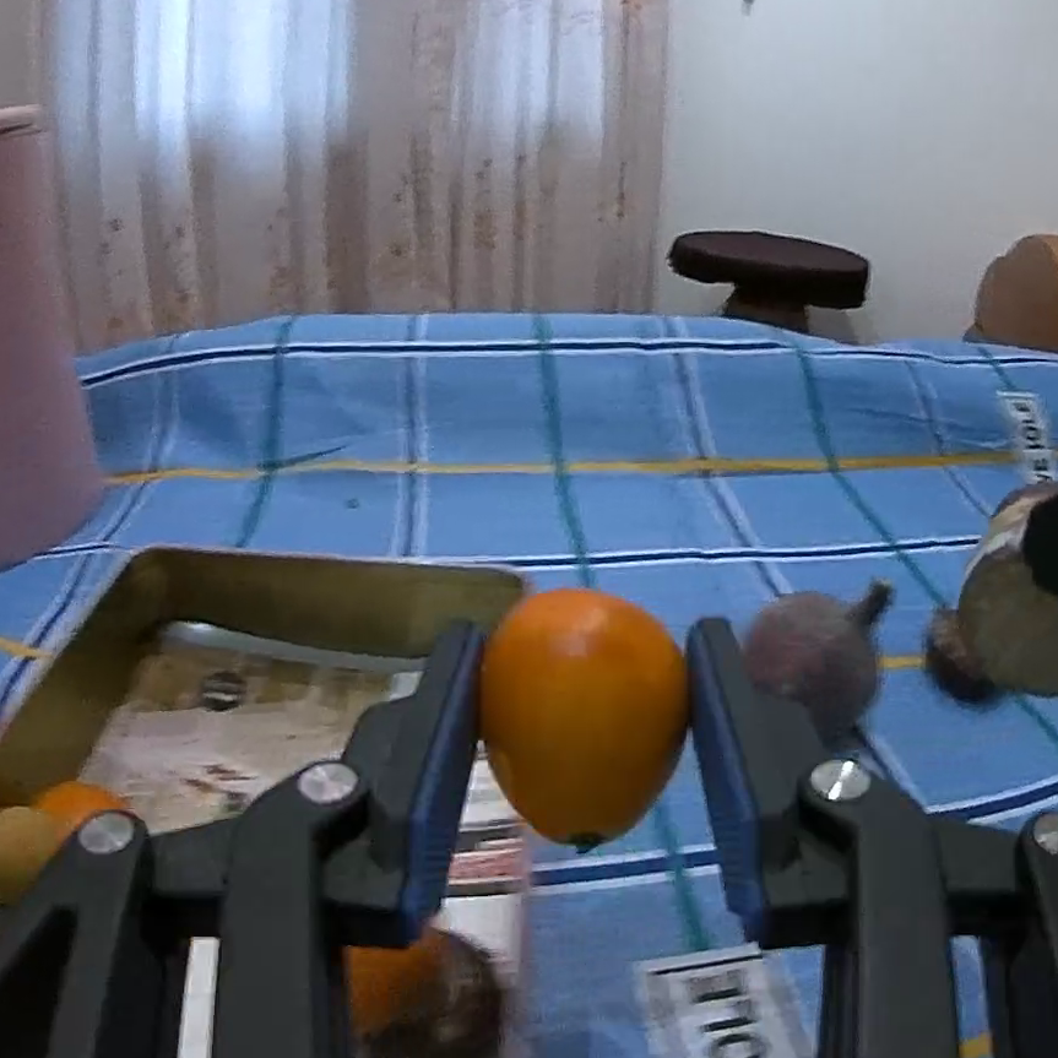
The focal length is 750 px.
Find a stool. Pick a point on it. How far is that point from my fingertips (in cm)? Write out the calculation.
Where the fingertips would meet: at (583, 647), depth ≈ 13.1 cm
Stool: at (779, 274), depth ≈ 198.7 cm
Forward = object depth - fingertip depth = 198.7 - 13.1 = 185.6 cm
Right of the fingertips ≈ 53.8 cm
Down from the fingertips ≈ -52.6 cm
Total distance = √(forward² + right² + down²) = √(185.6² + 53.8² + (-52.6)²) = 200.3 cm
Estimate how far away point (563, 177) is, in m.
2.014
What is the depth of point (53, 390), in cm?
30.3
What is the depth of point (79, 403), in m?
0.331
